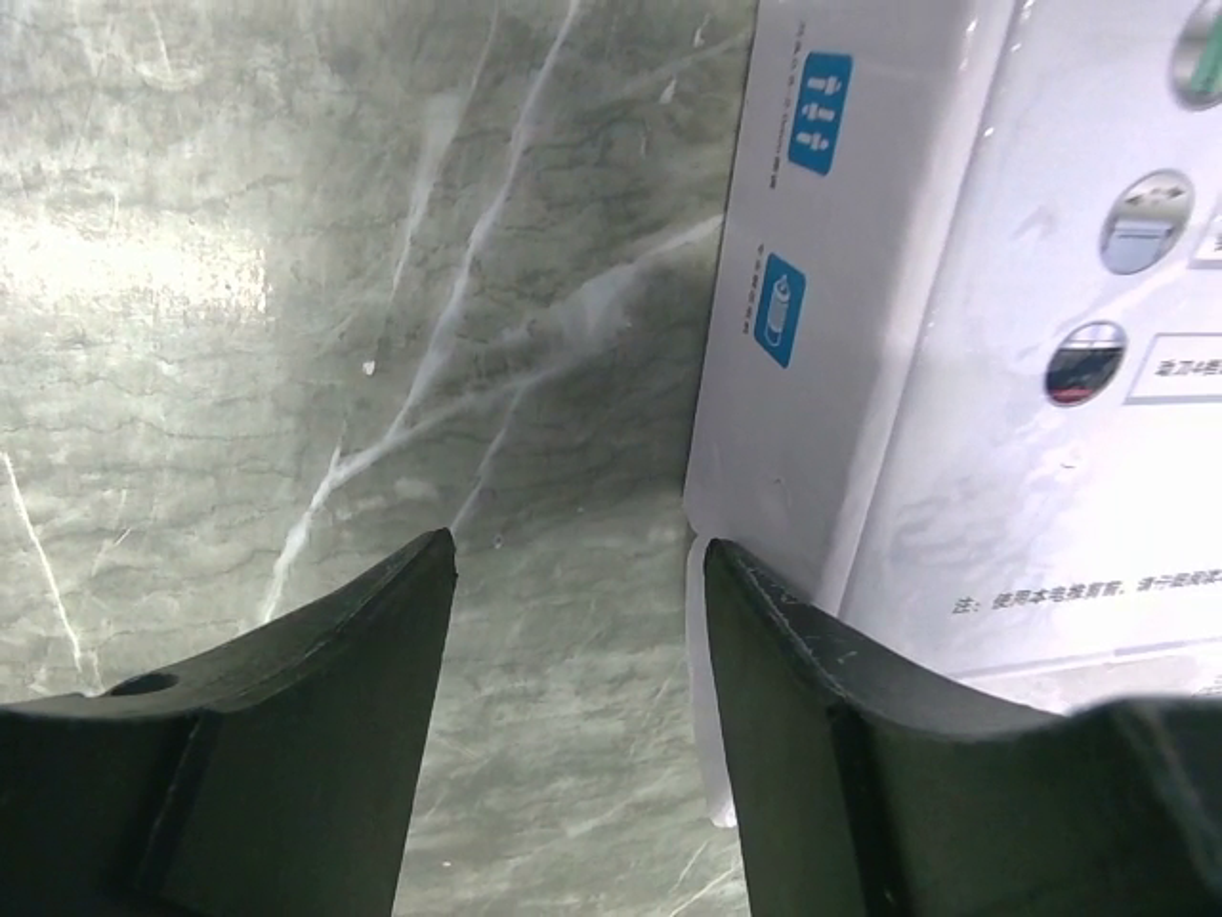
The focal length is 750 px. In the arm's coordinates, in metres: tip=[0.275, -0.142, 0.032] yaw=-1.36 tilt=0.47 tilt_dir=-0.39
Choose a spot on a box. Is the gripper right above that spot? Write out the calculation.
Box: at (961, 411)
Going straight down, the gripper lands at: (554, 492)
Gap right in the image ≈ 0.048 m
Gap up in the image ≈ 0.042 m
Image right, in the arm's axes = (cos(yaw), sin(yaw)) = (cos(-1.36), sin(-1.36)) = (0.209, -0.978)
Image up, in the arm's axes = (-sin(yaw), cos(yaw)) = (0.978, 0.209)
Move = gap right * image right + gap up * image up = 0.048 * (0.209, -0.978) + 0.042 * (0.978, 0.209) = (0.051, -0.038) m
Target = tip + move = (0.275, -0.142) + (0.051, -0.038) = (0.326, -0.180) m
Length of the move = sqrt(0.051^2 + (-0.038)^2) = 0.064 m
Lined up (within 0.02 m)? 0.064 >= 0.02, so no
